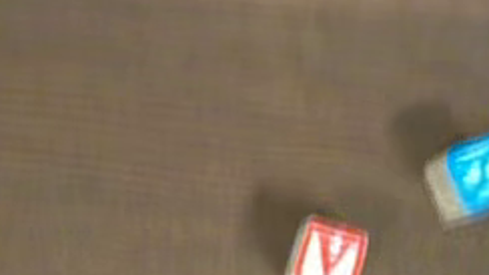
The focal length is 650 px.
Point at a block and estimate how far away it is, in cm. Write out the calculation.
Location: (473, 177)
Edge pixels: (457, 141), (487, 216)
Size in pixels = √((487 - 457)² + (216 - 141)²) = 81 px
Physical size ≈ 3.8 cm
Depth = focal length · physical size / size in pixels = 650 · 3.8 / 81 = 30.5 cm
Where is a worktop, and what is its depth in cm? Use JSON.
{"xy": [11, 99], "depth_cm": 33.1}
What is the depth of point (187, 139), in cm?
33.5
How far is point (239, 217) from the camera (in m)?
0.332
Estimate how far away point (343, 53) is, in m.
0.346
